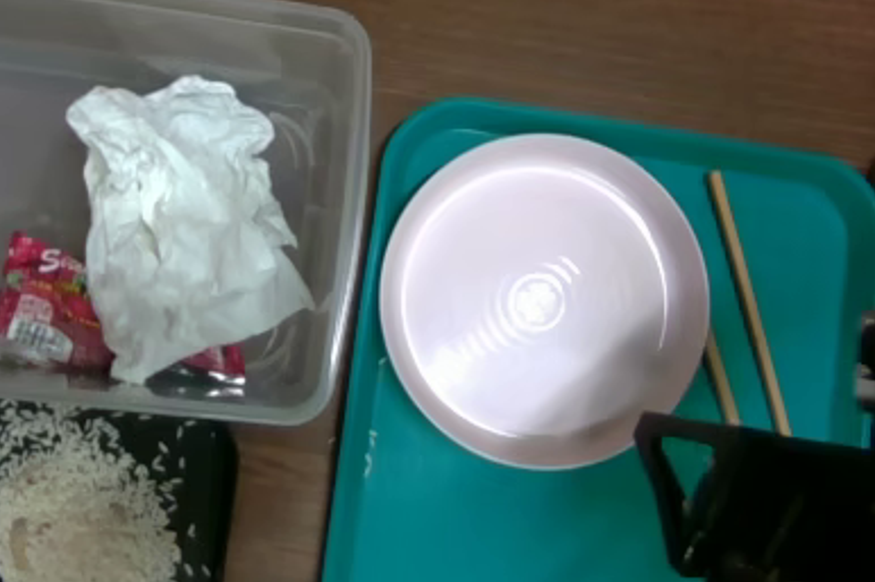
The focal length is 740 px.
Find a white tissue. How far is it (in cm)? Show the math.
Location: (196, 284)
Endpoints: (155, 94), (210, 344)
Apparent span = √((210 − 155)² + (344 − 94)²) = 256 px
Real span ≈ 13.5 cm
Distance from the camera = focal length × real span ÷ apparent span = 740 × 13.5 ÷ 256 = 39.0 cm
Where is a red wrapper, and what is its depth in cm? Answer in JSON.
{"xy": [44, 329], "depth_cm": 37.6}
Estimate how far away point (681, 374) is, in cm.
41.8
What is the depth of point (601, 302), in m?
0.427
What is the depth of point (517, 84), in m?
0.438
